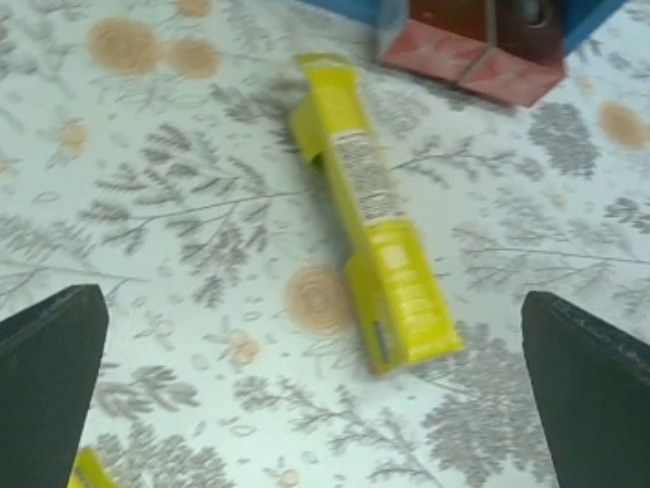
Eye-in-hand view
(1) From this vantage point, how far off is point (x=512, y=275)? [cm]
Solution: 44.0
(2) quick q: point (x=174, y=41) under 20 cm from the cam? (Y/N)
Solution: N
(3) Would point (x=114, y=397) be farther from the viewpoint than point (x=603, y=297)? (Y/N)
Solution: N
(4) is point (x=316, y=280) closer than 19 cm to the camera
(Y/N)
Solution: N
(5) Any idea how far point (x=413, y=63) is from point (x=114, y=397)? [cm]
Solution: 27.0
